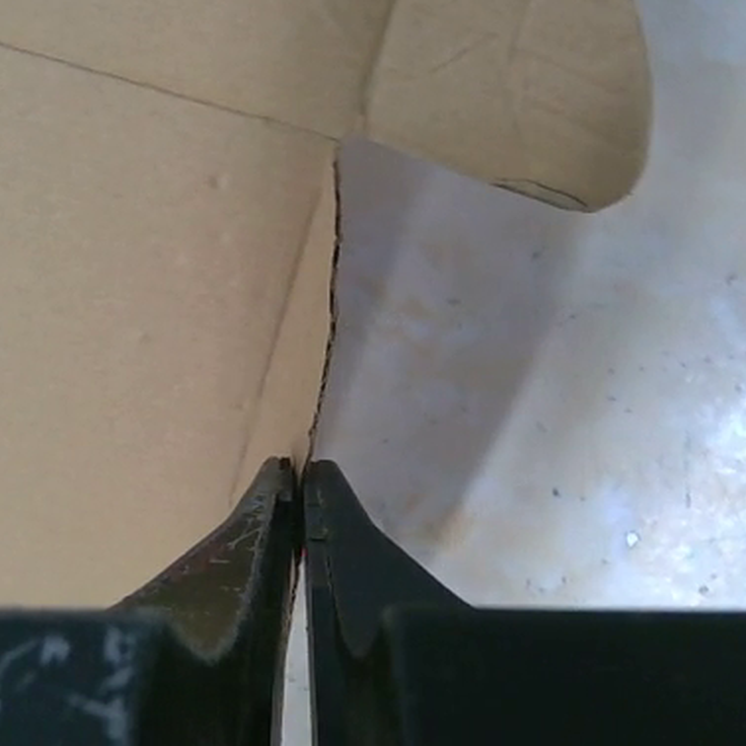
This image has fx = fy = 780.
Test item: indicate whether the cardboard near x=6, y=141 is located left or right of the gripper. Tell me briefly. left
what is distance of the cardboard to the camera
Answer in a sentence. The depth is 21.4 cm.
